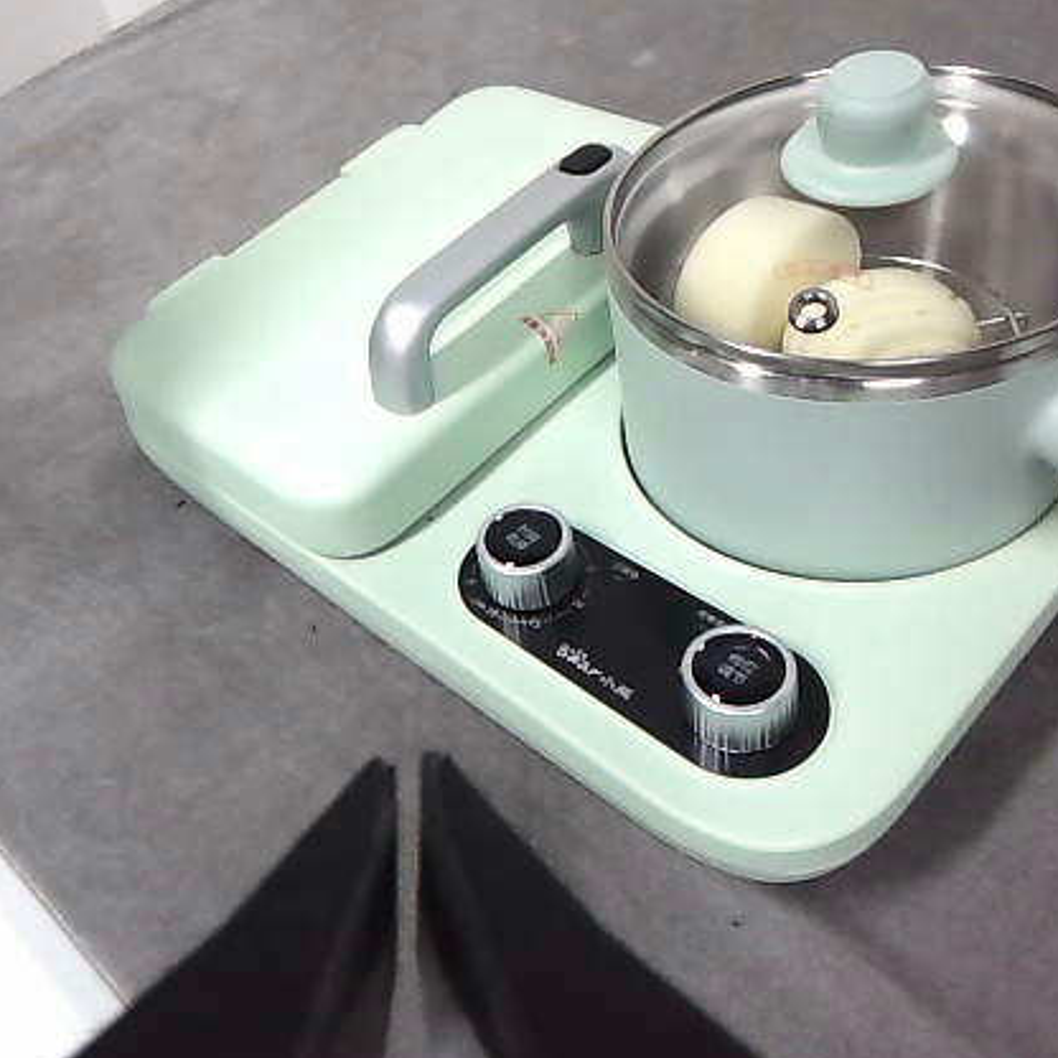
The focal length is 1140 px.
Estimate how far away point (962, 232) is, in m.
0.382
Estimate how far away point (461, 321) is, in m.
0.422
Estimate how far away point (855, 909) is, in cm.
35.6
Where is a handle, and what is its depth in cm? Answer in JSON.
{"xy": [570, 192], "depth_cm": 42.9}
